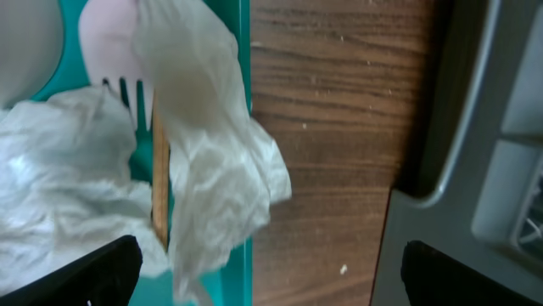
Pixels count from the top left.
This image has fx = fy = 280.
Would you need to add to the white fork located at x=109, y=42's x-coordinate to reach the centre's x? -> Yes.
The wooden chopstick located at x=159, y=179 would end up on which side, left or right, if the picture were turned through 360°? -> Left.
Which side of centre, right or left, is the only one the wooden chopstick located at x=159, y=179 is present in? -> Left.
